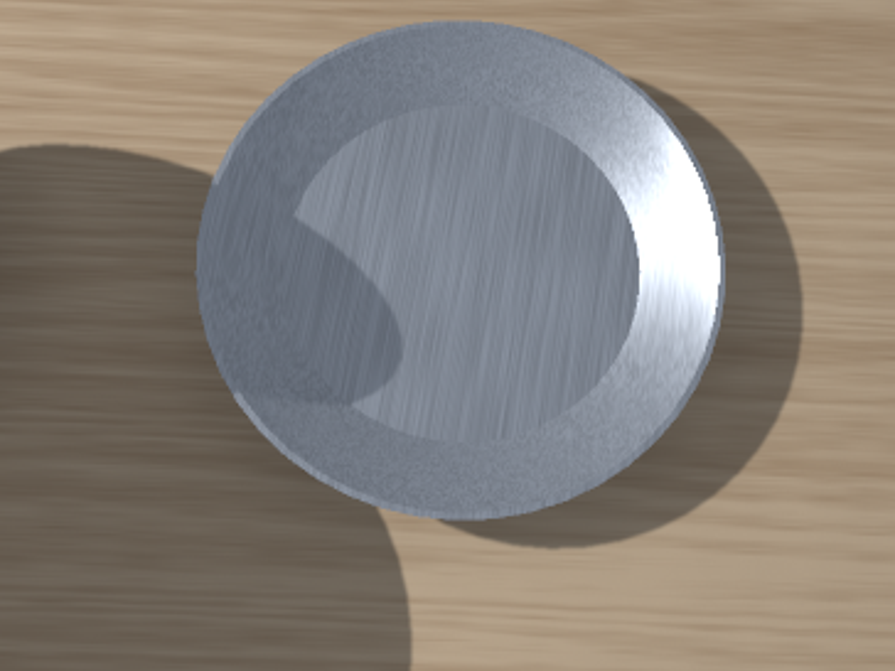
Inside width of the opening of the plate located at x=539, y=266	152 millimetres
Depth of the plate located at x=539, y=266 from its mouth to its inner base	12 millimetres
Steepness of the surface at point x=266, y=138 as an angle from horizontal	31 degrees
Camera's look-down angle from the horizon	75 degrees
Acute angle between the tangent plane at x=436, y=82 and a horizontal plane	28 degrees
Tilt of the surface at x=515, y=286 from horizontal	0 degrees
